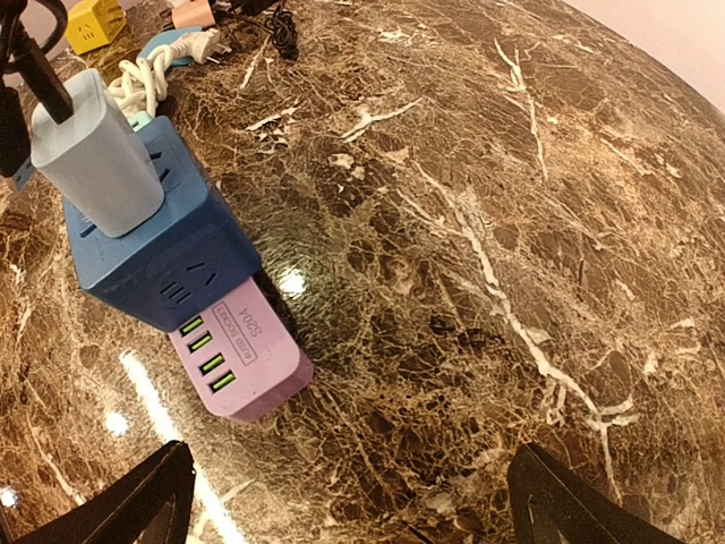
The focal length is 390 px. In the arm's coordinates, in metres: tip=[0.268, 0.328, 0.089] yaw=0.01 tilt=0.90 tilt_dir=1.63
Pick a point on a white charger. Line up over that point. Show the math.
White charger: at (92, 155)
Spot straight below the gripper: (364, 461)
Offset right in the image ≈ -0.069 m
Offset up in the image ≈ 0.073 m
Image right, in the arm's axes = (cos(yaw), sin(yaw)) = (cos(0.01), sin(0.01)) = (1.000, 0.010)
Image up, in the arm's axes = (-sin(yaw), cos(yaw)) = (-0.010, 1.000)
Move = offset right × image right + offset up × image up = -0.069 × (1.000, 0.010) + 0.073 × (-0.010, 1.000) = (-0.070, 0.072) m
Goal = tip + move = (0.268, 0.328) + (-0.070, 0.072) = (0.198, 0.400) m
Distance to move = √((-0.070)² + 0.072²) = 0.100 m
Lined up before the move (within 0.02 m)? 0.100 ≥ 0.02, so no
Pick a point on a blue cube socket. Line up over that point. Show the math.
Blue cube socket: at (162, 272)
Spot straight below the gripper: (364, 461)
Offset right in the image ≈ -0.070 m
Offset up in the image ≈ 0.064 m
Image right, in the arm's axes = (cos(yaw), sin(yaw)) = (cos(0.01), sin(0.01)) = (1.000, 0.010)
Image up, in the arm's axes = (-sin(yaw), cos(yaw)) = (-0.010, 1.000)
Move = offset right × image right + offset up × image up = -0.070 × (1.000, 0.010) + 0.064 × (-0.010, 1.000) = (-0.071, 0.063) m
Goal = tip + move = (0.268, 0.328) + (-0.071, 0.063) = (0.197, 0.391) m
Distance to move = √((-0.071)² + 0.063²) = 0.095 m
Lined up before the move (within 0.02 m)? 0.095 ≥ 0.02, so no
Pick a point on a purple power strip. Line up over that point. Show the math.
Purple power strip: at (245, 365)
Spot straight below the gripper: (364, 461)
Offset right in the image ≈ -0.050 m
Offset up in the image ≈ 0.039 m
Image right, in the arm's axes = (cos(yaw), sin(yaw)) = (cos(0.01), sin(0.01)) = (1.000, 0.010)
Image up, in the arm's axes = (-sin(yaw), cos(yaw)) = (-0.010, 1.000)
Move = offset right × image right + offset up × image up = -0.050 × (1.000, 0.010) + 0.039 × (-0.010, 1.000) = (-0.050, 0.038) m
Goal = tip + move = (0.268, 0.328) + (-0.050, 0.038) = (0.218, 0.366) m
Distance to move = √((-0.050)² + 0.038²) = 0.063 m
Lined up before the move (within 0.02 m)? 0.063 ≥ 0.02, so no
